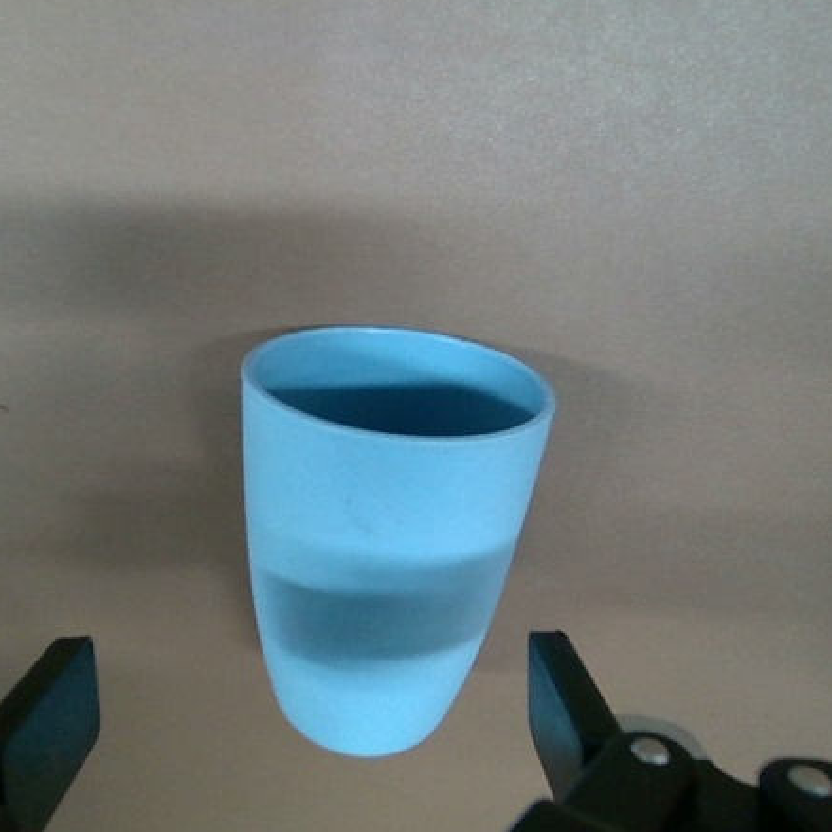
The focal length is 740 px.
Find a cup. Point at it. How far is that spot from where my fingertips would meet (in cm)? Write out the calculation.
Where the fingertips would meet: at (314, 650), depth ≈ 16.4 cm
Cup: at (393, 438), depth ≈ 16.7 cm
Ahead = object depth − fingertip depth = 16.7 − 16.4 = 0.3 cm
Right of the fingertips ≈ 1.8 cm
Down from the fingertips ≈ -4.7 cm
Straight-line distance = √(ahead² + right² + down²) = √(0.3² + 1.8² + (-4.7)²) = 5.0 cm
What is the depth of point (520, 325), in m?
0.22
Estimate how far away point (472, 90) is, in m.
0.20
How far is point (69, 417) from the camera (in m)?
0.24
